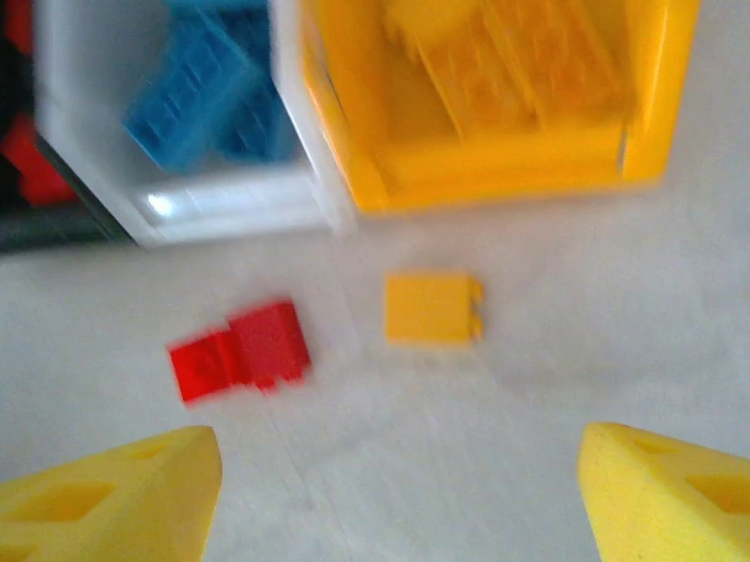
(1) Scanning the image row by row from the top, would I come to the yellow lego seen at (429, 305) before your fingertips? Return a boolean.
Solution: True
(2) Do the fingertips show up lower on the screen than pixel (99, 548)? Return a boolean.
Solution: False
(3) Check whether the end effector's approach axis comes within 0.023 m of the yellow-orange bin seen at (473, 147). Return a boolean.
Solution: False
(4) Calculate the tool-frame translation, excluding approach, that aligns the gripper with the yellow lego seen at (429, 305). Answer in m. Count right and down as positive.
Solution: 0.015, 0.038
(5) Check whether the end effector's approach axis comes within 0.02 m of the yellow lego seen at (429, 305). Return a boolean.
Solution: False
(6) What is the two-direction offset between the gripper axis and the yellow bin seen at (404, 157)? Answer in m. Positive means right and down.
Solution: 0.004, -0.027
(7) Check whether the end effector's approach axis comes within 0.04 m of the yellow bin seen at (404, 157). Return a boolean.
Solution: True
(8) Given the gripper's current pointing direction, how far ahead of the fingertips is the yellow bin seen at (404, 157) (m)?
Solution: 0.121
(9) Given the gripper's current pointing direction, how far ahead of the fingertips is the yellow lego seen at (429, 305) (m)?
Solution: 0.118
